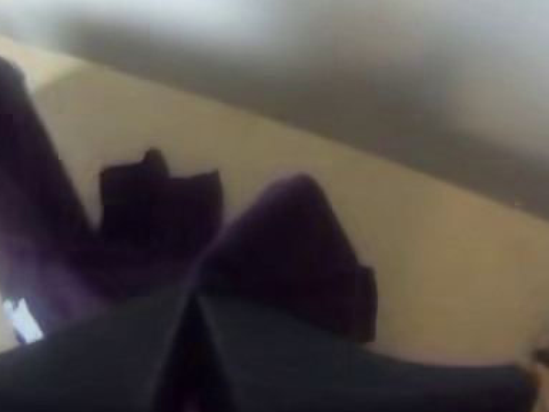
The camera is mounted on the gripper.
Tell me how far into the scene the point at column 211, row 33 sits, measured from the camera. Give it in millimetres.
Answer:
718 millimetres
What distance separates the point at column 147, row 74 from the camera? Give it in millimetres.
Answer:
892 millimetres
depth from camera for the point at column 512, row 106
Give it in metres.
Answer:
0.56 metres
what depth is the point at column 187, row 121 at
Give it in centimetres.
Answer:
50 centimetres
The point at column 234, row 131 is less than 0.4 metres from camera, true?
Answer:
no
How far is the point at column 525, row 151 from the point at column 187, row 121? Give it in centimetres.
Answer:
45 centimetres
